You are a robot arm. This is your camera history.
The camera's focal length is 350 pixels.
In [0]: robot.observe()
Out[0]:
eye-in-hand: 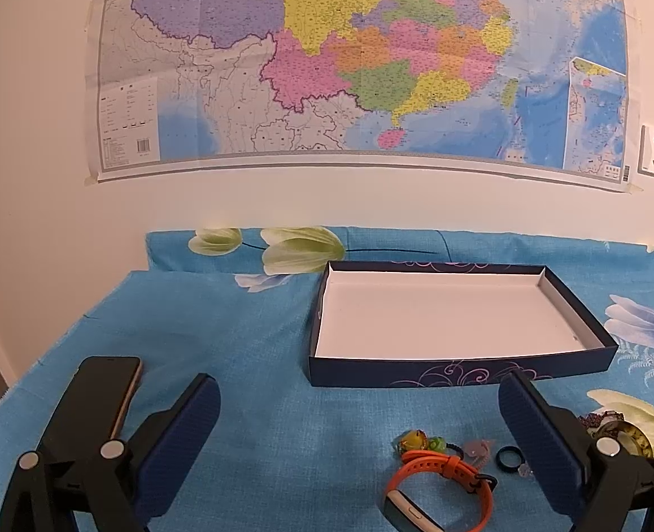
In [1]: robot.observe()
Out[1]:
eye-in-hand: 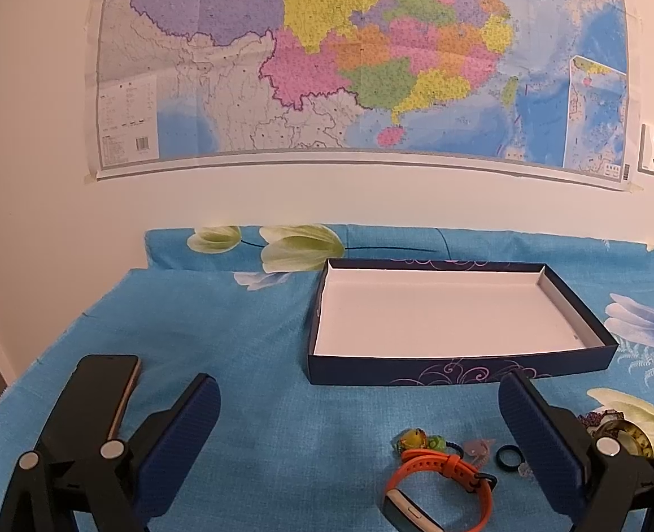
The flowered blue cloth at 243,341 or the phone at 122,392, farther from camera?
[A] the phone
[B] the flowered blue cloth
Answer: B
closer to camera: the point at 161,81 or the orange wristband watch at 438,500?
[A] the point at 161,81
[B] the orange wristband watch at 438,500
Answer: B
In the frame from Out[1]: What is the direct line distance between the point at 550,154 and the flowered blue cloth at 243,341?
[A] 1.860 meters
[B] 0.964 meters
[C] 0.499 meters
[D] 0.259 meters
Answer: C
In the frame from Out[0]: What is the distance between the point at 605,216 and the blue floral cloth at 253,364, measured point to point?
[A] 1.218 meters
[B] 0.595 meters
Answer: B
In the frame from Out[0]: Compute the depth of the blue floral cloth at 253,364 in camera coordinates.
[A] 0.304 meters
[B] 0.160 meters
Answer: A
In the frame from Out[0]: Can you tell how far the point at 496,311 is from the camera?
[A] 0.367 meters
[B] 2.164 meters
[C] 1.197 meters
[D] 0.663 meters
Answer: A
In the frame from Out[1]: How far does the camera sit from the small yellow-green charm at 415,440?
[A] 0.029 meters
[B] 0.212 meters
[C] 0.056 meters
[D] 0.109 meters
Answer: B
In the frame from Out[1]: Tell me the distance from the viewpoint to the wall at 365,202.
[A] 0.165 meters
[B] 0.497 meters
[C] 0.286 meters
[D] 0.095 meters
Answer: B
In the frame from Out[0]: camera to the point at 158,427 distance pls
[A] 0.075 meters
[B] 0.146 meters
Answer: A
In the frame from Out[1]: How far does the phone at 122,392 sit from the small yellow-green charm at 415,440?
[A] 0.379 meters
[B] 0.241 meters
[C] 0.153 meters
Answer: B
